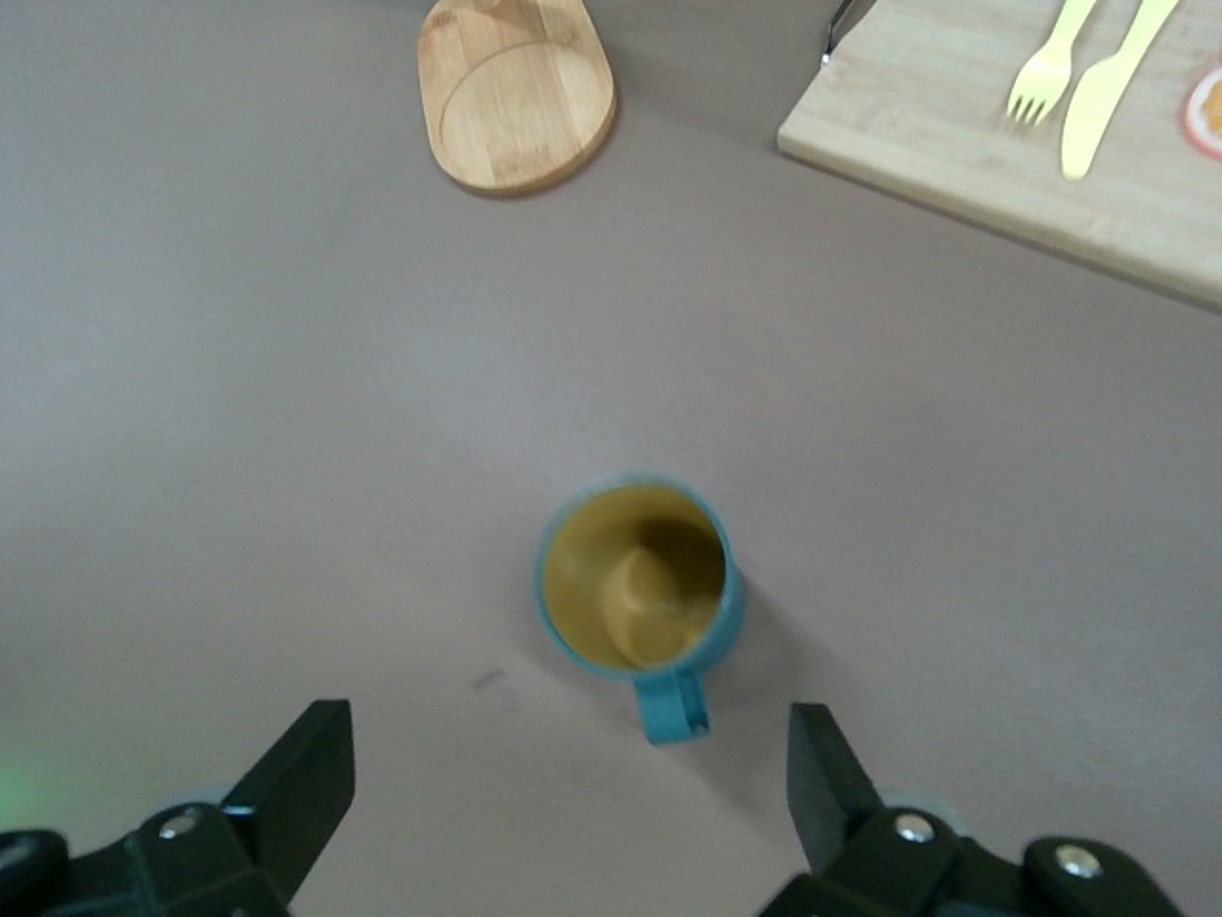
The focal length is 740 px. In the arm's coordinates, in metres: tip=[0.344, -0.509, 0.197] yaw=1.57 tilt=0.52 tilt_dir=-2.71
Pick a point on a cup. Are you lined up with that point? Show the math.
Cup: pixel (638, 581)
Going straight down, the gripper lands at: (703, 753)
Gap right in the image ≈ -0.028 m
Gap up in the image ≈ 0.086 m
Image right, in the arm's axes = (cos(yaw), sin(yaw)) = (cos(1.57), sin(1.57)) = (0.001, 1.000)
Image up, in the arm's axes = (-sin(yaw), cos(yaw)) = (-1.000, 0.001)
Move = gap right · image right + gap up · image up = -0.028 · (0.001, 1.000) + 0.086 · (-1.000, 0.001) = (-0.086, -0.028) m
New position = tip + move = (0.344, -0.509) + (-0.086, -0.028) = (0.258, -0.537) m
Distance to move = √((-0.086)² + (-0.028)²) = 0.090 m
Lined up (within 0.02 m)? 0.090 ≥ 0.02, so no
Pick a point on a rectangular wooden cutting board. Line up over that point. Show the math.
Rectangular wooden cutting board: pixel (902, 115)
Going straight down, the gripper lands at: (703, 753)
Gap right in the image ≈ 0.143 m
Gap up in the image ≈ 0.343 m
Image right, in the arm's axes = (cos(yaw), sin(yaw)) = (cos(1.57), sin(1.57)) = (0.001, 1.000)
Image up, in the arm's axes = (-sin(yaw), cos(yaw)) = (-1.000, 0.001)
Move = gap right · image right + gap up · image up = 0.143 · (0.001, 1.000) + 0.343 · (-1.000, 0.001) = (-0.343, 0.143) m
New position = tip + move = (0.344, -0.509) + (-0.343, 0.143) = (0.001, -0.366) m
Distance to move = √((-0.343)² + 0.143²) = 0.372 m
Lined up before the move (within 0.02 m)? 0.372 ≥ 0.02, so no
